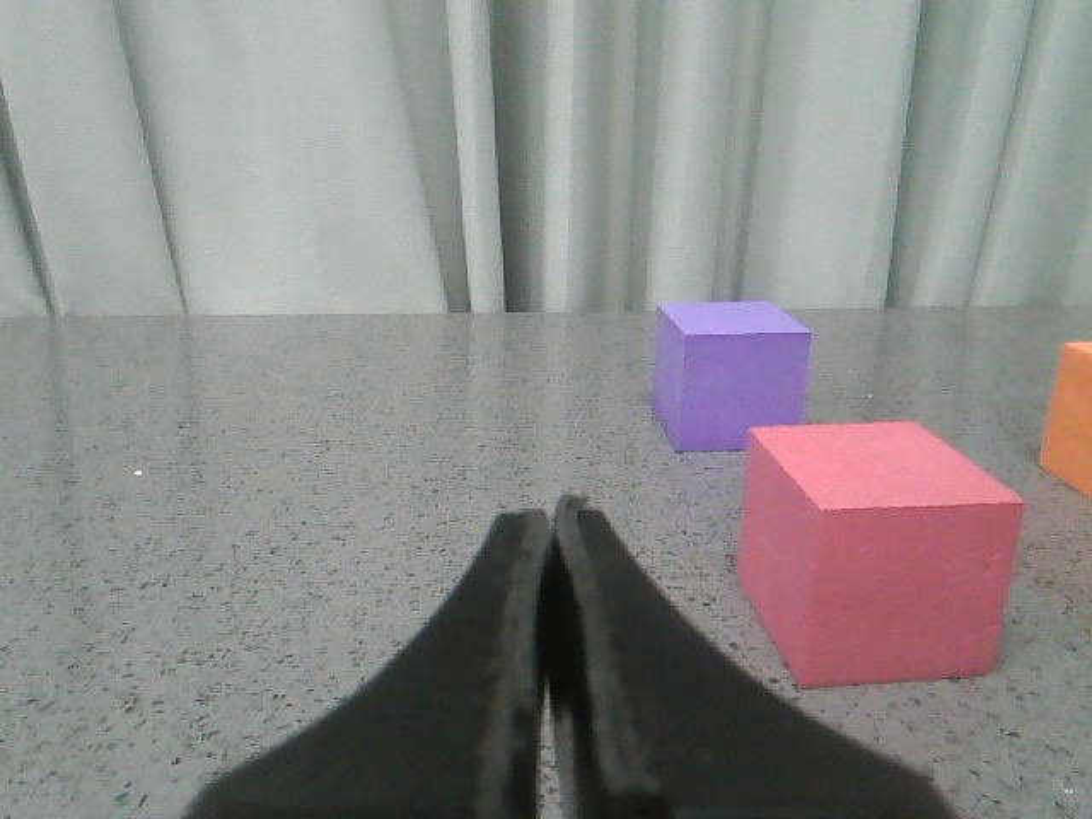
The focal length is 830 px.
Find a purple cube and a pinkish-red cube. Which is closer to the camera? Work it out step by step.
Purple cube: pixel (731, 371), depth: about 39.2 cm
Pinkish-red cube: pixel (879, 548), depth: about 23.4 cm
Comparison: 23.4 < 39.2
Answer: pinkish-red cube
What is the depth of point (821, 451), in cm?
26.5
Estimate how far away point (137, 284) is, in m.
0.63
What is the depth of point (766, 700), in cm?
7.0
